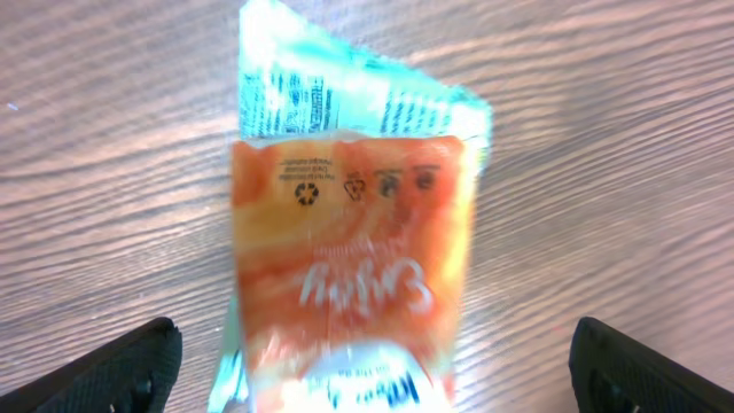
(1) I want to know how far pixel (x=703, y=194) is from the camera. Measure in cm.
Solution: 25.1 centimetres
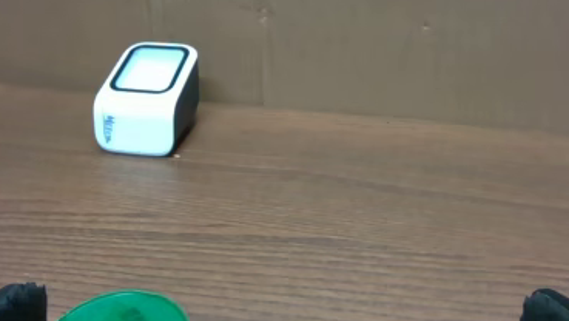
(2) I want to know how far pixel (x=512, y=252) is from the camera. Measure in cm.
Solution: 39.9 centimetres
